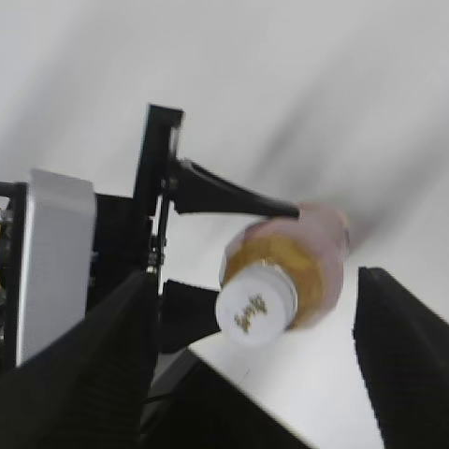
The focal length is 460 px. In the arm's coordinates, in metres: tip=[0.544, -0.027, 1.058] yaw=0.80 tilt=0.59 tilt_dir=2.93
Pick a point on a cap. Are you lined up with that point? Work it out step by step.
Cap: at (255, 303)
Going straight down, the gripper lands at: (330, 271)
Gap right in the image ≈ -0.022 m
Gap up in the image ≈ -0.009 m
Image right, in the arm's axes = (cos(yaw), sin(yaw)) = (cos(0.80), sin(0.80)) = (0.697, 0.717)
Image up, in the arm's axes = (-sin(yaw), cos(yaw)) = (-0.717, 0.697)
Move = gap right × image right + gap up × image up = -0.022 × (0.697, 0.717) + (-0.009) × (-0.717, 0.697) = (-0.009, -0.022) m
Goal = tip + move = (0.544, -0.027) + (-0.009, -0.022) = (0.535, -0.049) m
Distance to move = √((-0.009)² + (-0.022)²) = 0.024 m
Lined up (within 0.02 m)? 0.024 ≥ 0.02, so no
